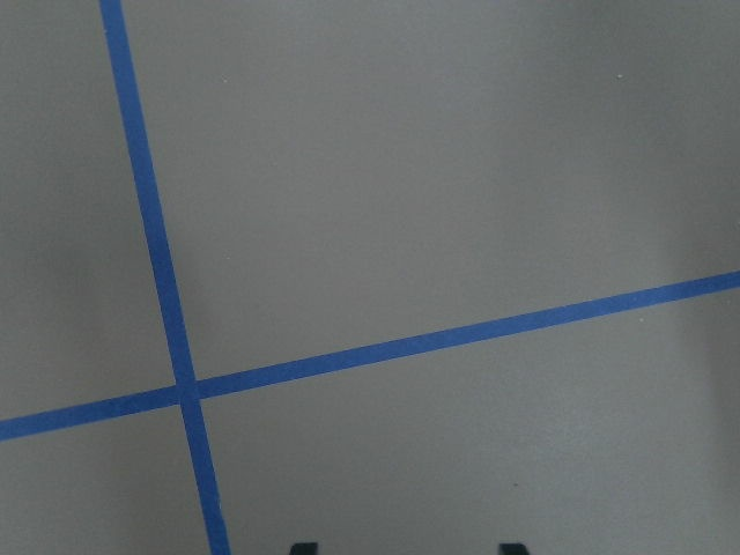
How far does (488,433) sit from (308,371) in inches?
4.30

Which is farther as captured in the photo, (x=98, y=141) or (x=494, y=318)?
(x=494, y=318)

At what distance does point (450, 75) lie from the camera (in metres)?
0.294

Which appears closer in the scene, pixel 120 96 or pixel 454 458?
pixel 120 96

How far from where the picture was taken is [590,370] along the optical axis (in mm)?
314

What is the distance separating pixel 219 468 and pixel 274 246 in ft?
0.397

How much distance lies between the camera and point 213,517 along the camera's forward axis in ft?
0.932

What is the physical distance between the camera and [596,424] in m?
0.316

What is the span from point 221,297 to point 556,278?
18.7 cm

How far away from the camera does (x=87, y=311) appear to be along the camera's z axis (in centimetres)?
26.9

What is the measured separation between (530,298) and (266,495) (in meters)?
0.182

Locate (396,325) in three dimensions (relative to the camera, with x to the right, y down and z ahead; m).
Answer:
(0.014, 0.025, 0.296)

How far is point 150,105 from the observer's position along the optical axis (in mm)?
271

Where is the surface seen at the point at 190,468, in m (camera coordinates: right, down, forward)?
(-0.094, 0.099, 0.281)

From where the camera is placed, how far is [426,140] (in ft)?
0.963

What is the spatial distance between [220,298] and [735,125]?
319 mm

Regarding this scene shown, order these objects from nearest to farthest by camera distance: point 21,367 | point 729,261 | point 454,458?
1. point 21,367
2. point 454,458
3. point 729,261

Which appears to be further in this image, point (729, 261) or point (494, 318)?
point (729, 261)

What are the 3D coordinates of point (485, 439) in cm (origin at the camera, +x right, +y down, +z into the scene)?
(6.6, 9.1, 30.6)

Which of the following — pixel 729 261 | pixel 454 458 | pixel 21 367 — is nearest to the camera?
pixel 21 367

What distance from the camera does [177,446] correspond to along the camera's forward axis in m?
0.279

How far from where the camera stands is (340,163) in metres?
0.287
